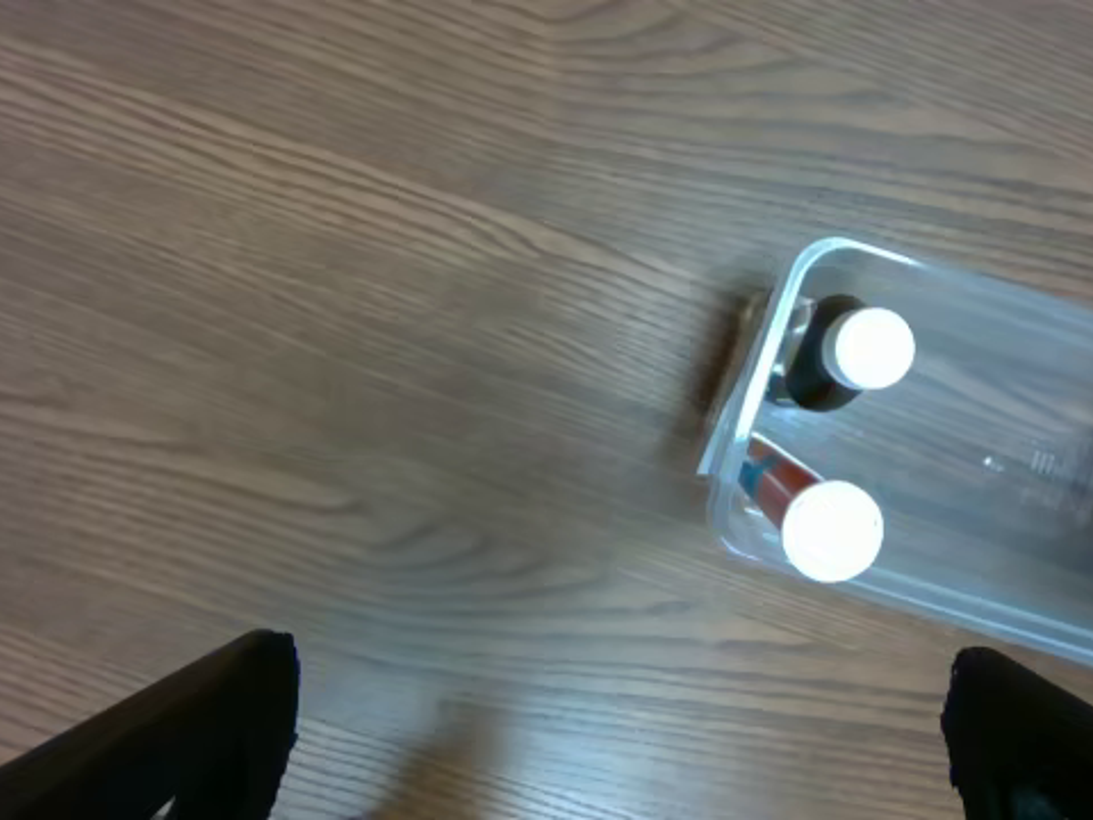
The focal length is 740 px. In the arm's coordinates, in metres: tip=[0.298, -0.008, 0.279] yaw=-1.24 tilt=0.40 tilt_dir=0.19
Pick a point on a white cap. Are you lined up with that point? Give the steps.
White cap: pixel (832, 531)
Spot straight below the gripper: (583, 445)
Error right in the picture ≈ 0.081 m
Error up in the picture ≈ -0.014 m
Picture right, in the arm's axes = (cos(yaw), sin(yaw)) = (cos(-1.24), sin(-1.24)) = (0.325, -0.946)
Picture up, in the arm's axes = (-sin(yaw), cos(yaw)) = (0.946, 0.325)
Move = error right × picture right + error up × picture up = 0.081 × (0.325, -0.946) + (-0.014) × (0.946, 0.325) = (0.013, -0.081) m
New position = tip + move = (0.298, -0.008) + (0.013, -0.081) = (0.311, -0.089) m
Length of the move = √(0.013² + (-0.081)²) = 0.082 m
Lined up (within 0.02 m)? 0.082 ≥ 0.02, so no
